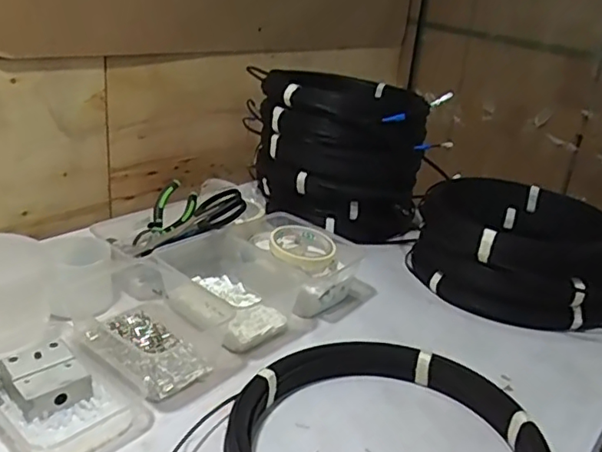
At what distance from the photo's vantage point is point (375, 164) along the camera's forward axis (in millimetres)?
882

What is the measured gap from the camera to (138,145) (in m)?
1.10

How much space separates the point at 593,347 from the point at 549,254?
5.19 inches

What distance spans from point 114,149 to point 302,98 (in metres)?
0.39

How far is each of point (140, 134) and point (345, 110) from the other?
0.44 metres

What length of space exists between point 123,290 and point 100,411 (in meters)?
0.21

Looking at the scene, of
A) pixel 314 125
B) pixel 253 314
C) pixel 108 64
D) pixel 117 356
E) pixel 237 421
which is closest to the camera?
pixel 237 421

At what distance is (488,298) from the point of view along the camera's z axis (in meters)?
0.77

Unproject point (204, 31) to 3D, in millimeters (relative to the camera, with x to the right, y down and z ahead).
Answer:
(-185, -374, 1119)

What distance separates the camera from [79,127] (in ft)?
3.25

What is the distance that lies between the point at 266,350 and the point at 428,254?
0.29 m

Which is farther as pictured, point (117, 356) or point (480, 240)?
point (480, 240)

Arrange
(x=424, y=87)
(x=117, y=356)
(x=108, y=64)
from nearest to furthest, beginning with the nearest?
(x=117, y=356)
(x=108, y=64)
(x=424, y=87)

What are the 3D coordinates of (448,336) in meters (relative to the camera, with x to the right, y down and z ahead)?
(0.185, 0.138, 0.730)

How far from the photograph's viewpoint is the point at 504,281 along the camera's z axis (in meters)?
0.74

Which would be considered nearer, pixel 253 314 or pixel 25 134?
pixel 253 314

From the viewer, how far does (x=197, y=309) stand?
2.261ft

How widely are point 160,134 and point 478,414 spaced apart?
797mm

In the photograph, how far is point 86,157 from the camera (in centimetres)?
102.1

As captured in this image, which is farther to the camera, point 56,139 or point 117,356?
point 56,139

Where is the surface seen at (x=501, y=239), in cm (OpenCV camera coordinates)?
(25.0, 1.7, 72.7)

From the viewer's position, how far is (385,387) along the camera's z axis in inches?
24.68

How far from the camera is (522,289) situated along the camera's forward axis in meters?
0.73
